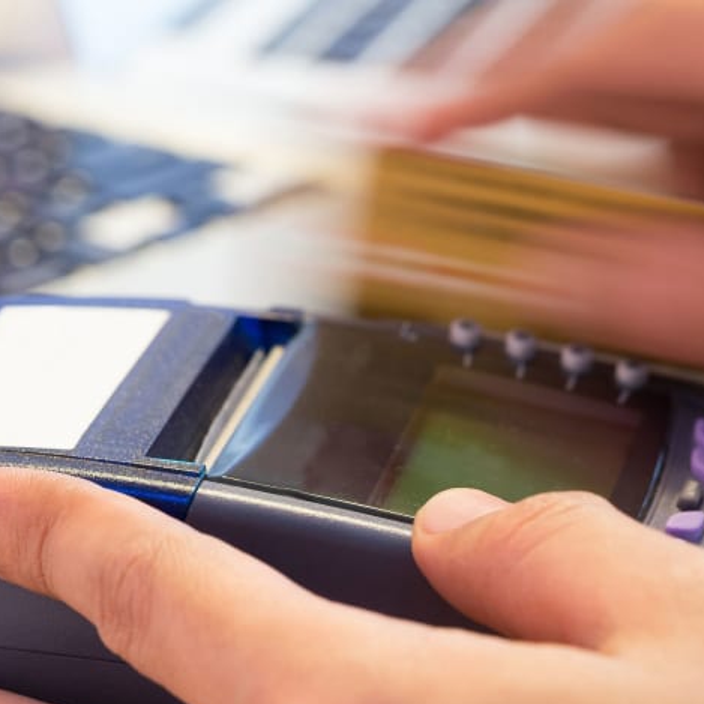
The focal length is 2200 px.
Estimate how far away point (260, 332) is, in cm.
31.3
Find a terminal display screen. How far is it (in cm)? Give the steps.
Pixel: (434, 427)
Edge pixels: (248, 415), (661, 443)
Size in pixels = √((661 - 248)² + (443 - 415)²) = 414 px
Physical size ≈ 5.6 cm
Depth = focal length × physical size / size in pixels = 2200 × 5.6 / 414 = 29.8 cm
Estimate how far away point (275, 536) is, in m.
0.271
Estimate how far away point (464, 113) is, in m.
0.371
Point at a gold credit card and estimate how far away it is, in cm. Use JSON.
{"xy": [493, 230], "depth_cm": 34.2}
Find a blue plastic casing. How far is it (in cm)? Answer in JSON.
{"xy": [348, 542], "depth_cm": 27.0}
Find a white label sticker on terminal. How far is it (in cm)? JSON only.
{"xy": [35, 379], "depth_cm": 29.2}
